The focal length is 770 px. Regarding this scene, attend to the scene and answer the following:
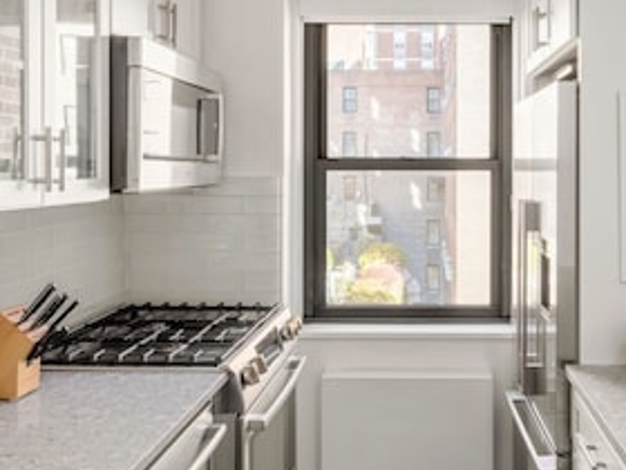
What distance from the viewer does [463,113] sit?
3341 millimetres

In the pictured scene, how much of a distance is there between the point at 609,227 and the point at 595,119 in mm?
307

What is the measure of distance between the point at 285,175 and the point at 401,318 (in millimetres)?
844

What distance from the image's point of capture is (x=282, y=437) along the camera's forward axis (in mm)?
2755

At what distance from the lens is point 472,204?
3.35 meters

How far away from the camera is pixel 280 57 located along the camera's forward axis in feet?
9.78

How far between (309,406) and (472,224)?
104 cm

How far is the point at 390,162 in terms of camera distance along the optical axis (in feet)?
11.0

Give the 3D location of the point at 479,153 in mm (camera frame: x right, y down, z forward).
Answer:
(747, -364, 3337)

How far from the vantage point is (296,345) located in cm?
317

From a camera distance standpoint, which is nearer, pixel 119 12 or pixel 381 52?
pixel 119 12

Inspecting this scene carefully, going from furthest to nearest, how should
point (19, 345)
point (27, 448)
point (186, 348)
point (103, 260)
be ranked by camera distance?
point (103, 260) → point (186, 348) → point (19, 345) → point (27, 448)

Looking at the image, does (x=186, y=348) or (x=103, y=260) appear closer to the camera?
(x=186, y=348)

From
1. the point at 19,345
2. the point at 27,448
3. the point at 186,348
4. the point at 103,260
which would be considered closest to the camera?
the point at 27,448

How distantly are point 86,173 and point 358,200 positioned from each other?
1.55 m

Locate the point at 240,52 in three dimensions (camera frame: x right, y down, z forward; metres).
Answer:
(-0.27, -0.71, 3.02)

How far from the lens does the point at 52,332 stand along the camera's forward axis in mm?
2330

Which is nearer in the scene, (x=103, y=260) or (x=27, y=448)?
(x=27, y=448)

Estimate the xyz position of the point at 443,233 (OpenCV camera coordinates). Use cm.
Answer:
(59, -1, 337)

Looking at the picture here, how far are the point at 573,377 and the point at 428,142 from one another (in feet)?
5.14

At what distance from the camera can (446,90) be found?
3.35 m

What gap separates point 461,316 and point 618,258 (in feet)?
4.29

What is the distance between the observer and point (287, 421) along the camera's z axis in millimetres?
2861
